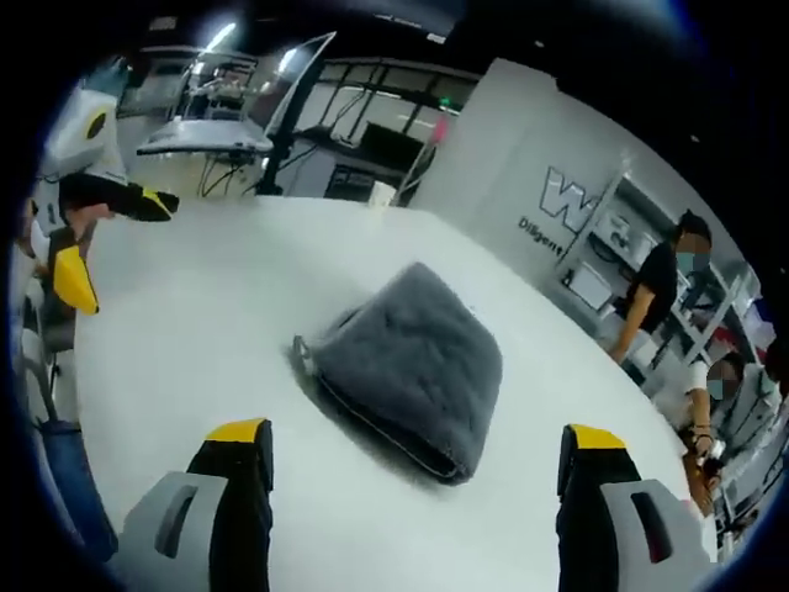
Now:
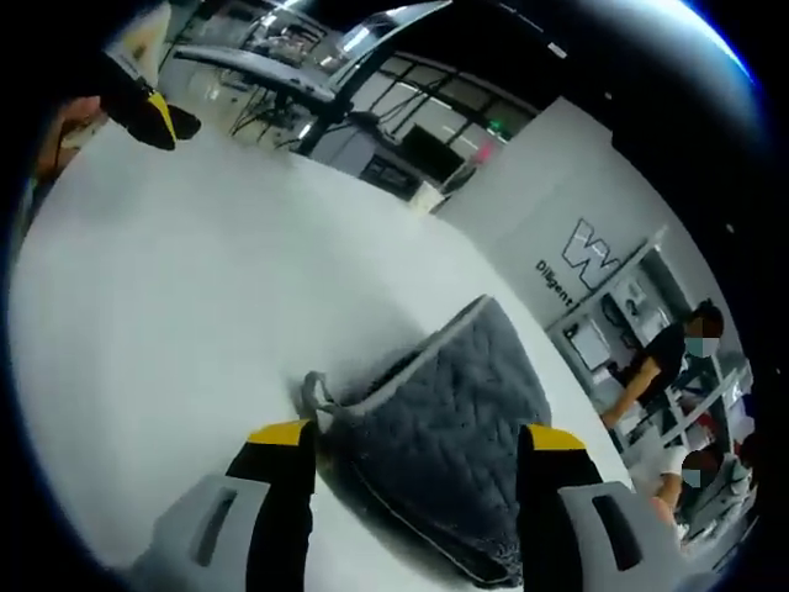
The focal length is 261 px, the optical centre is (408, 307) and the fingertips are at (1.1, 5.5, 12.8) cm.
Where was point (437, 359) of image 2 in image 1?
[373, 310]
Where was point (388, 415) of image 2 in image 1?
[342, 348]
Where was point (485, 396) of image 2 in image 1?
[415, 329]
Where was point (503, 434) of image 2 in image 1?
[433, 354]
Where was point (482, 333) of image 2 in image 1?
[409, 286]
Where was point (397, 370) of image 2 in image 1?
[346, 321]
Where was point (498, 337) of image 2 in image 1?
[424, 286]
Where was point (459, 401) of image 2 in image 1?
[394, 335]
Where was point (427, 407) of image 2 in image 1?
[369, 340]
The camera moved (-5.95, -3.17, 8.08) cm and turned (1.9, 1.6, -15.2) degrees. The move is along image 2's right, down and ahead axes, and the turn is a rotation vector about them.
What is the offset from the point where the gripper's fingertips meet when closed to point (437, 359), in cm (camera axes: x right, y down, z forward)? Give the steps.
In image 1: (373, 310)
Lens distortion: small
Corrected for the turn = (373, 310) rotated by (-1.9, -1.6, 15.2) degrees = (365, 308)
Shift in x = 365 - 437 = -72 px
Pixels from centre = 365 - 408 = -43 px
Depth = (focal length · move right - pixels from centre · move ahead) / shift = (261 · (-5.95) - (-43) · 8.08) / (-72) = (-1552.95 - (-347.44)) / (-72) = -1205.51 / (-72) = 16.7 cm
Right of the camera = (x - centre x) · depth / focal length = (437 - 408) · 16.7 / 261 = 1.9 cm
Down from the camera = (y - centre y) · depth / focal length = (359 - 307) · 16.7 / 261 = 3.3 cm
From the fingertips = (right, down, depth) - fingertips = (1.9, 3.3, 16.7) - (1.1, 5.5, 12.8) = (0.8, -2.2, 3.9) cm
Between the fingers? no
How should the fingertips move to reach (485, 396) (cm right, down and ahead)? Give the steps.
In image 1: (415, 329)
Lens distortion: small
Corrected for the turn = (415, 329) rotated by (-1.9, -1.6, 15.2) degrees = (401, 338)
Shift in x = 401 - 485 = -84 px
Pixels from centre = 401 - 408 = -7 px
Depth = (focal length · move right - pixels from centre · move ahead) / shift = (261 · (-5.95) - (-7) · 8.08) / (-84) = (-1552.95 - (-56.56)) / (-84) = -1496.39 / (-84) = 17.8 cm
Right of the camera ≈ 5.6 cm
Down from the camera ≈ 6.5 cm
From the fingertips = (right, down, depth) - fingertips = (5.6, 6.5, 17.8) - (1.1, 5.5, 12.8) = (4.5, 1.0, 5.0) cm
Between the fingers? no
